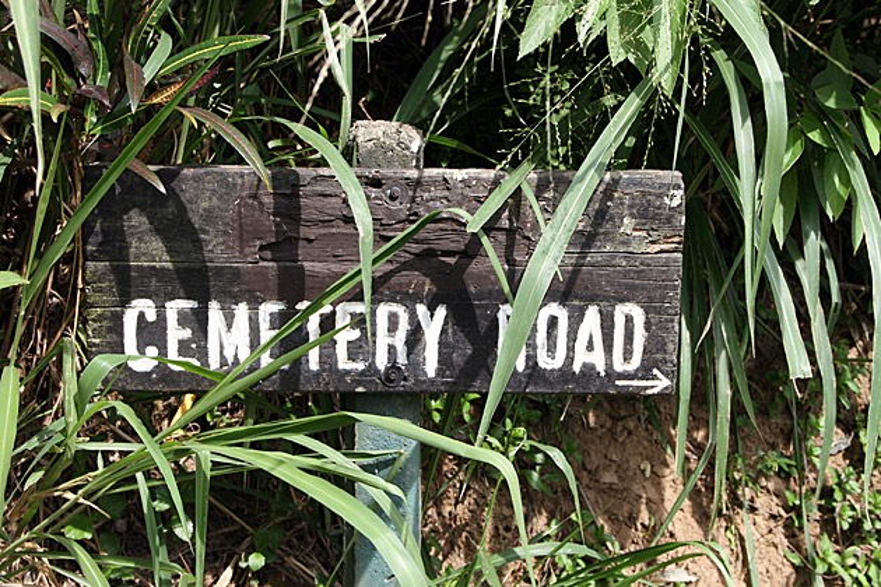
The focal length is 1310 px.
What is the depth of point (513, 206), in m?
1.799
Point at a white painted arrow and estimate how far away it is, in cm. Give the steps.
Location: (649, 383)
Endpoints: (616, 383), (669, 382)
Size in pixels = sqrt((669 - 616)^2 + (383 - 382)^2) = 53 px
True size ≈ 7.3 cm
Distance = focal length * true size / size in pixels = 1310 * 7.3 / 53 = 180.4 cm
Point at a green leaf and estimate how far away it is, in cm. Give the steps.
Location: (557, 246)
Endpoints: (476, 442), (646, 78)
Size in pixels = sqrt((646 - 476)^2 + (442 - 78)^2) = 402 px
True size ≈ 52.1 cm
Distance = focal length * true size / size in pixels = 1310 * 52.1 / 402 = 169.8 cm
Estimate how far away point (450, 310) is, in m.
1.796
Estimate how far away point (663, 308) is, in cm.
181.0
